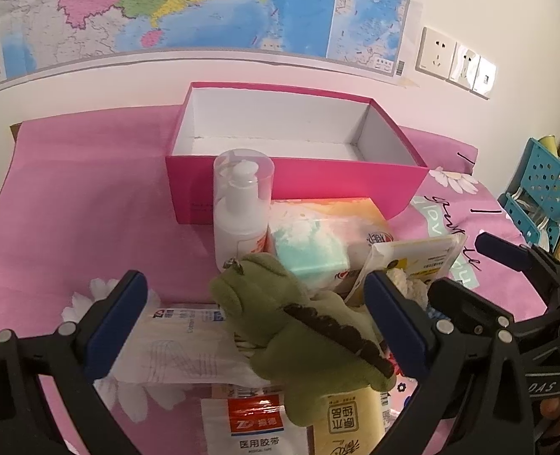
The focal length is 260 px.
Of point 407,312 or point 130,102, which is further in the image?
point 130,102

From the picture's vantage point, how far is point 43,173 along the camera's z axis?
10.88 inches

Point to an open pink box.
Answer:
(294,155)

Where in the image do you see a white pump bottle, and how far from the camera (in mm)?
(242,209), 180 mm

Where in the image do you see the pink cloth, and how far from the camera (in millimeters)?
(67, 205), 247 millimeters

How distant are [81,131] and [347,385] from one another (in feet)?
1.585

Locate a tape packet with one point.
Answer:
(256, 440)

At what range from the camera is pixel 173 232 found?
25.7 cm

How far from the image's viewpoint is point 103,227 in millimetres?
238

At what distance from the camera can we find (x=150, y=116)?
0.345m

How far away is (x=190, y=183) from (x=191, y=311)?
0.114m

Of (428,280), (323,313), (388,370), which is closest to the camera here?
(388,370)

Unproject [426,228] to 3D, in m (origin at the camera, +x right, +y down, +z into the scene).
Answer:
(0.206, 0.006, 0.321)

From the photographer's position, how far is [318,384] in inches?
4.73

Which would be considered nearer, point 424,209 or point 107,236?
point 107,236

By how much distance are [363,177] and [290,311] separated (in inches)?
6.56

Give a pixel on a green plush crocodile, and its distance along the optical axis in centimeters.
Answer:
[298, 327], 13.1 centimeters

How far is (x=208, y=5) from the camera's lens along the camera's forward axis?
253 mm

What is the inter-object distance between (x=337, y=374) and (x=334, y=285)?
103mm

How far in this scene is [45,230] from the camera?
212 millimetres

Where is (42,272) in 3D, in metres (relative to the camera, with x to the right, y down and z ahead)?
(-0.241, 0.055, 0.179)

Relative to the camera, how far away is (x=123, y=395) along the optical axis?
13.7 cm

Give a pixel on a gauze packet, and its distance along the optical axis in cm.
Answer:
(181,348), 16.1 cm
